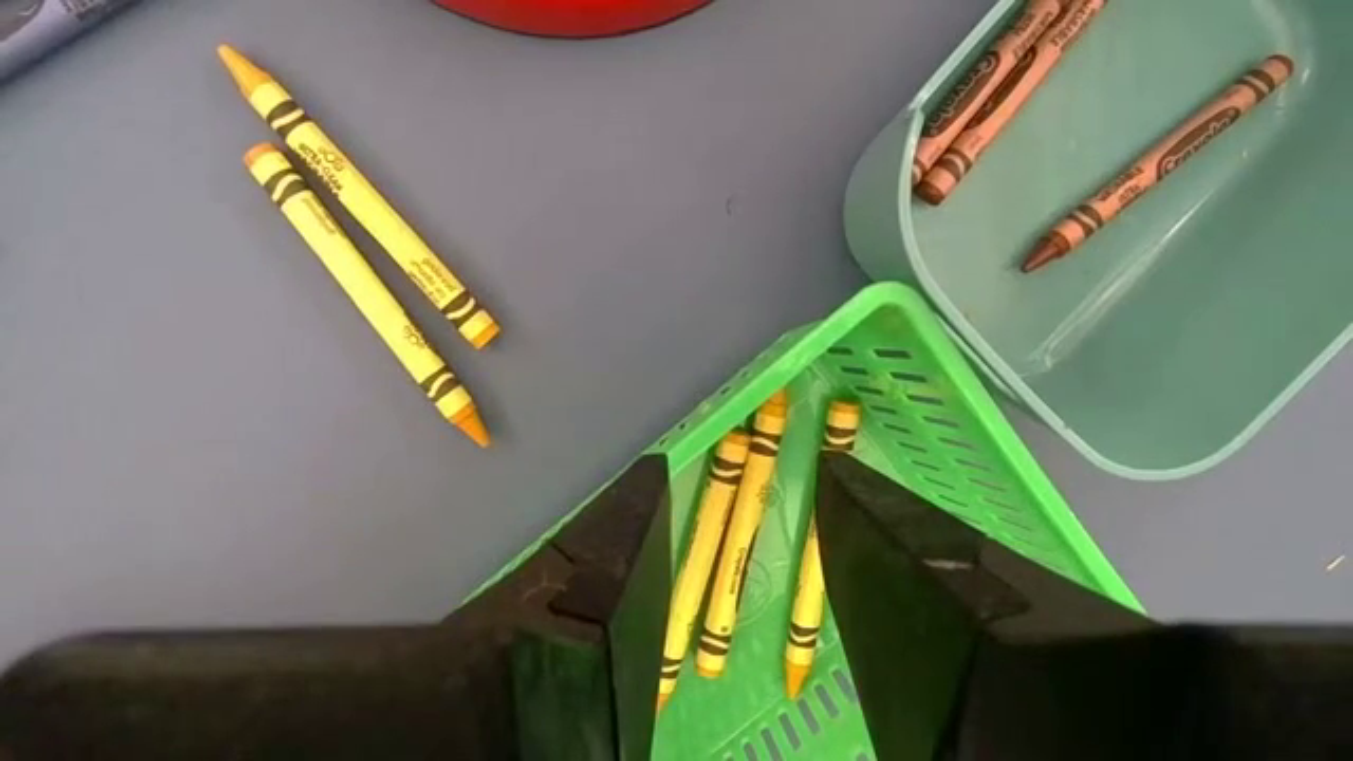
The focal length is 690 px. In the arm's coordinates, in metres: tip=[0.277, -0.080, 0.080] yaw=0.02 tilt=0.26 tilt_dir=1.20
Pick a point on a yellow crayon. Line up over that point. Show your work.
Yellow crayon: pixel (288, 119)
Spot straight below the gripper: (716, 453)
Offset right in the picture ~ -0.097 m
Offset up in the picture ~ 0.073 m
Picture right, in the arm's axes = (cos(yaw), sin(yaw)) = (cos(0.02), sin(0.02)) = (1.000, 0.020)
Picture up, in the arm's axes = (-sin(yaw), cos(yaw)) = (-0.020, 1.000)
Move = offset right * picture right + offset up * picture up = -0.097 * (1.000, 0.020) + 0.073 * (-0.020, 1.000) = (-0.098, 0.071) m
Target = tip + move = (0.277, -0.080) + (-0.098, 0.071) = (0.179, -0.009) m
Length of the move = sqrt((-0.098)**2 + 0.071**2) = 0.121 m
Lined up before the move (within 0.02 m)? 0.121 >= 0.02, so no
